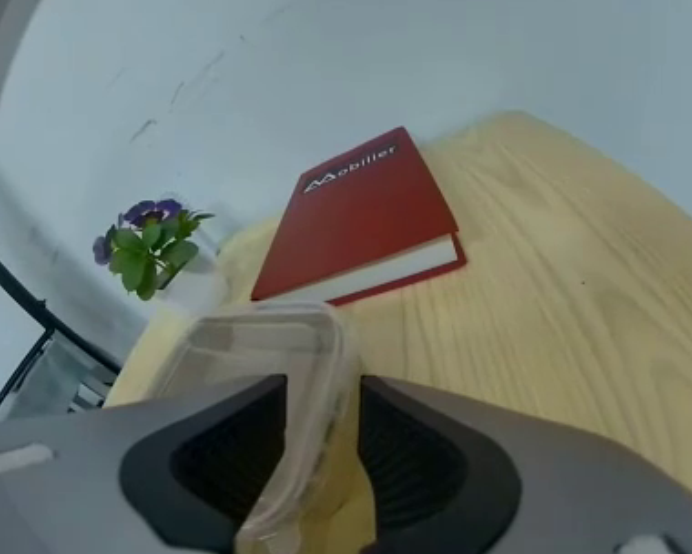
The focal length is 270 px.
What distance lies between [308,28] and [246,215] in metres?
0.310

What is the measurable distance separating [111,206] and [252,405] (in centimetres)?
60.6

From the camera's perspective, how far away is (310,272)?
21.0 cm

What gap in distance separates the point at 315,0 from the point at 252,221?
1.155 feet

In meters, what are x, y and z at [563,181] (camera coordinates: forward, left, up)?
(0.190, -0.184, 0.074)

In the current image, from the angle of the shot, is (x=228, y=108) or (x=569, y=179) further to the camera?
(x=228, y=108)

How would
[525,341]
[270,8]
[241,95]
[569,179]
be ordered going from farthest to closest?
[241,95] > [270,8] > [569,179] > [525,341]

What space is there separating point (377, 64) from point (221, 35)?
0.704ft

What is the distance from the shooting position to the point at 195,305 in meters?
0.271

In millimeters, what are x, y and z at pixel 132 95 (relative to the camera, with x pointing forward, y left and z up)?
(300, 337, 278)

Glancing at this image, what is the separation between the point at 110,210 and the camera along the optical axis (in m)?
0.451

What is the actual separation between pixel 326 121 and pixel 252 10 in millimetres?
181

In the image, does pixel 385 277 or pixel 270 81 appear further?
pixel 270 81

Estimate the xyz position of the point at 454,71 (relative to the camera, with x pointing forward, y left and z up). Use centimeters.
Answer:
(28.9, -14.8, 26.2)

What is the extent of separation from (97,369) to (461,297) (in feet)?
4.136

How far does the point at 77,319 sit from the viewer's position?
794mm

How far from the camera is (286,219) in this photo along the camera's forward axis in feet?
0.964

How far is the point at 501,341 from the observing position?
143 millimetres

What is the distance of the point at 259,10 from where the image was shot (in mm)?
237

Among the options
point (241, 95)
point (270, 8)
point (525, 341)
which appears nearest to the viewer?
point (525, 341)

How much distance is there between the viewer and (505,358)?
0.447 ft

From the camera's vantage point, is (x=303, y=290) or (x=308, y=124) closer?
(x=303, y=290)

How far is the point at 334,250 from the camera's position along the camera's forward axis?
0.215 metres
